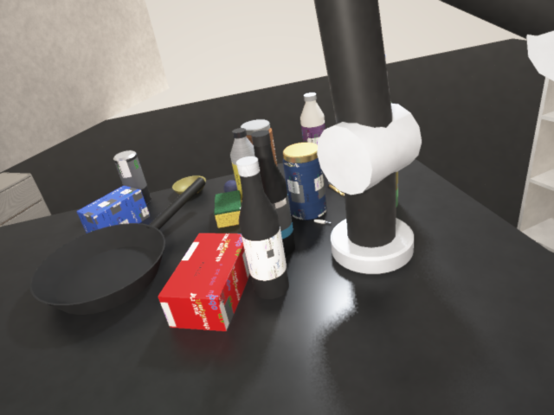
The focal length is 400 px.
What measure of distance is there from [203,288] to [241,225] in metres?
0.11

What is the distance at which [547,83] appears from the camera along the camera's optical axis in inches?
62.67

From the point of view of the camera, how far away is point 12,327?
0.68 m

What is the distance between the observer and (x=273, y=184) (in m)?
0.67

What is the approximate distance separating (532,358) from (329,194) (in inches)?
20.20

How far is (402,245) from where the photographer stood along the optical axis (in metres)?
0.66

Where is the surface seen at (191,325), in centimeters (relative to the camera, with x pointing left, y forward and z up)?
(13.0, 60.9, -18.0)

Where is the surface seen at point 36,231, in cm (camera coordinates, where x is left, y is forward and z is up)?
(57.9, 96.5, -5.7)

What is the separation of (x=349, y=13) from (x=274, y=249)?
0.34 metres

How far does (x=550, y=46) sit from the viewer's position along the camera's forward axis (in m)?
0.47

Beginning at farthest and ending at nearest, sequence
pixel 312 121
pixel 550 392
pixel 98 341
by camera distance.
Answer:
pixel 312 121 > pixel 98 341 > pixel 550 392

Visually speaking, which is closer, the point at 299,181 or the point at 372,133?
the point at 372,133

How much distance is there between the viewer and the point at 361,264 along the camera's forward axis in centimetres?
65.6

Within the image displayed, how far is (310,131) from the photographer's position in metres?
1.01

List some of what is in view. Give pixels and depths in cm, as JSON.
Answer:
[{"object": "sponge", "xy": [228, 208], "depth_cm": 84.6}, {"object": "can", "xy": [132, 173], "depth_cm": 95.0}, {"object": "bottle", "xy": [260, 233], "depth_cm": 58.3}, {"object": "jar", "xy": [304, 181], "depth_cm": 78.2}]

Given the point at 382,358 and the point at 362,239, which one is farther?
the point at 362,239

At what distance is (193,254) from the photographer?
67.0cm

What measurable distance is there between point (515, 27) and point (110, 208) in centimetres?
77.7
